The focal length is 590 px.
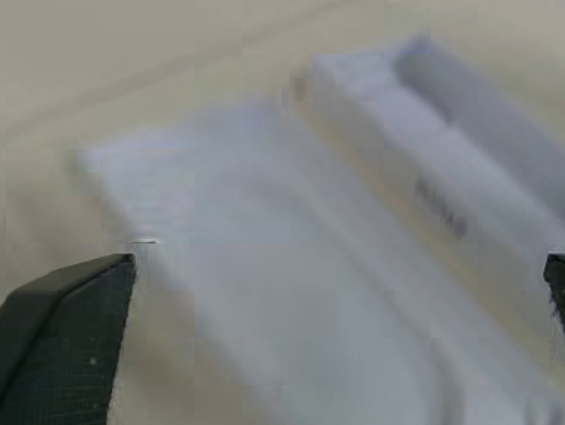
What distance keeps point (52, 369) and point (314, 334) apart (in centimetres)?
14.4

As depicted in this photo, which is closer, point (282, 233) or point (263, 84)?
point (282, 233)

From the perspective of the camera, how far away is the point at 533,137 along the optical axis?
32.4 cm

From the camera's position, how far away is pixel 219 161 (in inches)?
9.72

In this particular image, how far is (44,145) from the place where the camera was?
0.738 feet

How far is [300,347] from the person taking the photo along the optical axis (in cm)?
20.0

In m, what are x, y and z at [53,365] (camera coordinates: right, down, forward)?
(-0.027, 0.018, 0.069)

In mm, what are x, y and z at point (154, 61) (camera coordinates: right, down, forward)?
(-61, -72, 279)

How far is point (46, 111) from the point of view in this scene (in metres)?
0.24

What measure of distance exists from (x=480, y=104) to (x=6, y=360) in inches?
12.70

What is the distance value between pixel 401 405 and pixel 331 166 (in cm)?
11.4

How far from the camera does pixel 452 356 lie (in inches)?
8.74

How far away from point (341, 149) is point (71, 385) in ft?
0.72

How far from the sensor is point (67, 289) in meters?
0.08

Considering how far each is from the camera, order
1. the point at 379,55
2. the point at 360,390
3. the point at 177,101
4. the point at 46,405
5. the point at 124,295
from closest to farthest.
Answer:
the point at 46,405 → the point at 124,295 → the point at 360,390 → the point at 177,101 → the point at 379,55

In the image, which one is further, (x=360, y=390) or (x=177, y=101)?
(x=177, y=101)

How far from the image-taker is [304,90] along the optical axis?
302 millimetres

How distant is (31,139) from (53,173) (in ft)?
0.06

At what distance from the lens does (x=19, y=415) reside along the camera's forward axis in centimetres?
6.1

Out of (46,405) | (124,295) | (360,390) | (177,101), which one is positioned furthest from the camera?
(177,101)

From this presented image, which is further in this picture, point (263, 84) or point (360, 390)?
point (263, 84)

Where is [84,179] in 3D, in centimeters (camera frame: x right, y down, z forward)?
(-7.4, -1.2, 22.0)

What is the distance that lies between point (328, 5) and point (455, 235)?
0.18m
